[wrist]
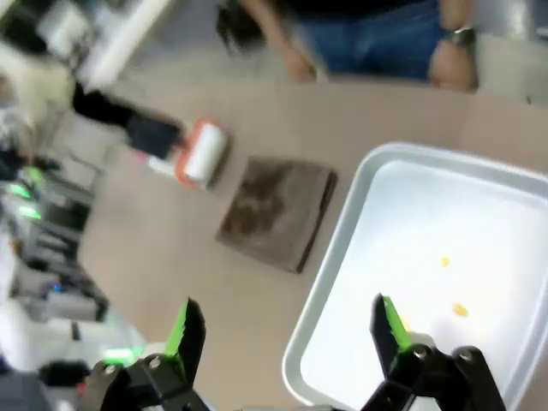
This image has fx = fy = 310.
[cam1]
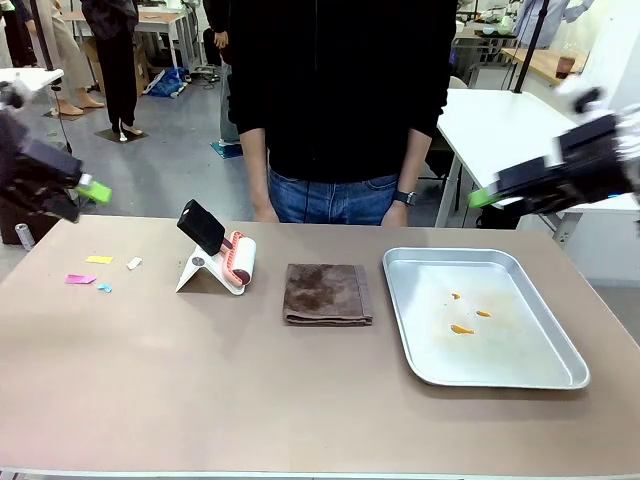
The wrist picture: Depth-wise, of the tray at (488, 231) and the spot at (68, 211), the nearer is the tray at (488, 231).
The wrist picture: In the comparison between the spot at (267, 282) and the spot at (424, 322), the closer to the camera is the spot at (424, 322).
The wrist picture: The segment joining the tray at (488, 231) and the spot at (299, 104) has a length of 375 mm.
